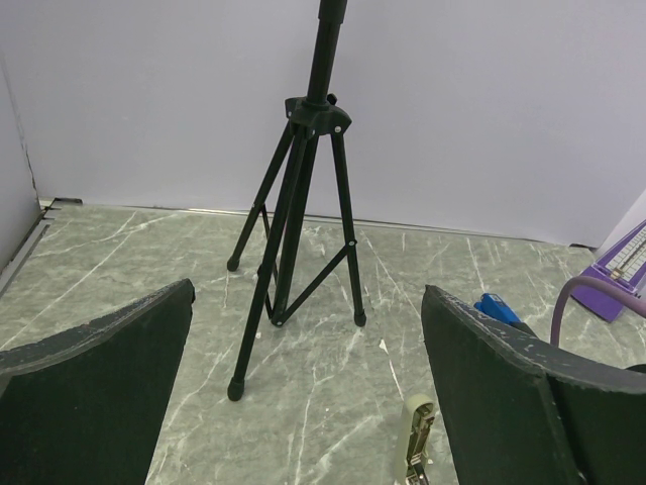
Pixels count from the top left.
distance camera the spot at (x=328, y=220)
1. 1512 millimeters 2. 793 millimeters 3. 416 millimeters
2
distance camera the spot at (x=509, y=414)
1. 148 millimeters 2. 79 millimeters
2
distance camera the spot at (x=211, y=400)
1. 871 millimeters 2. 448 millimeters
2
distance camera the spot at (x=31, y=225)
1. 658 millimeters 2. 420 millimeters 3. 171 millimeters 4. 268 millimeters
1
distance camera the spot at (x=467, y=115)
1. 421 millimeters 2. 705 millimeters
2
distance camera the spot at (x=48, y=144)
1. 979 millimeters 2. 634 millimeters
2
